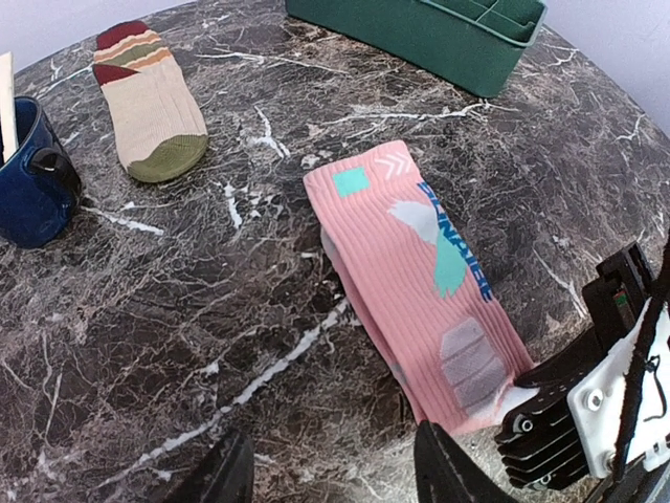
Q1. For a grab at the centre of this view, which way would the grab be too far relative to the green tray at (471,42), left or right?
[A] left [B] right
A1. [A] left

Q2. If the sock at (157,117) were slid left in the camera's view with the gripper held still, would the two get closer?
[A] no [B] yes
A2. [A] no

